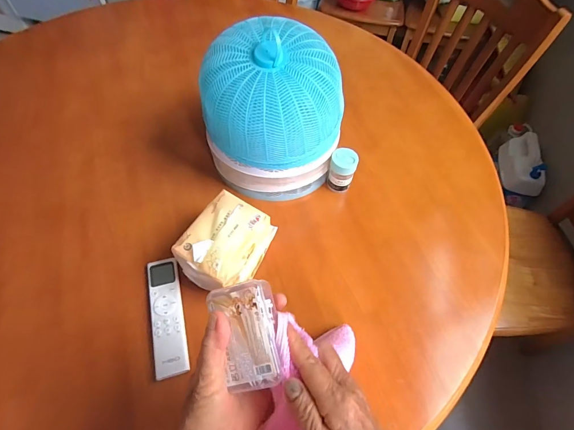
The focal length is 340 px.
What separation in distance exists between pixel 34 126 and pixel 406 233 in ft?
2.54

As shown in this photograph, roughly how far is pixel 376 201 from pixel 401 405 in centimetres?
35.1

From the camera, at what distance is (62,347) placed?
0.50 metres

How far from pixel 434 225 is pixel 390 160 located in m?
0.17

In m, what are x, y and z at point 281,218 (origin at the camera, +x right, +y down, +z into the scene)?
(-0.007, 0.006, 0.607)

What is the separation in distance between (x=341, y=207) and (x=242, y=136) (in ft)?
0.80

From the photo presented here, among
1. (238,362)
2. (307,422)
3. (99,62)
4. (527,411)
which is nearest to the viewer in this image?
(307,422)

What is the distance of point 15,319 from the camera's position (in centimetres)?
52.2

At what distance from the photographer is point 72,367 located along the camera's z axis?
0.49 metres

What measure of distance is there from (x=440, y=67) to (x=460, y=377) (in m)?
0.98

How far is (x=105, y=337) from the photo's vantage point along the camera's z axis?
50.6cm

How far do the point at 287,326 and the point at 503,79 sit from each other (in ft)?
3.27

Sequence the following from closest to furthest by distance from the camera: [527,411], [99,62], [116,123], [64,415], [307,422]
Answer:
1. [307,422]
2. [64,415]
3. [116,123]
4. [99,62]
5. [527,411]

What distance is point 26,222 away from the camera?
59.7 cm

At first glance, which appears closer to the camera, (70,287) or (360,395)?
(360,395)

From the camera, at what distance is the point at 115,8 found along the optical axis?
3.077 ft

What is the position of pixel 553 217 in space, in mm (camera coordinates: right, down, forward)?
(847, 9, 1011)

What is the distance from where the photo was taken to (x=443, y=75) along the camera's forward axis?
42.69 inches

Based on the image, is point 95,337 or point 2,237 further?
point 2,237

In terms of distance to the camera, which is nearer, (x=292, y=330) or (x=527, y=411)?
(x=292, y=330)

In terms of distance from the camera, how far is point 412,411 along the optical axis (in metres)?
0.46

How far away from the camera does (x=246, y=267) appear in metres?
0.51

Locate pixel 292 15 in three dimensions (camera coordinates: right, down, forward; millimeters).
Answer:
(21, -594, 1000)
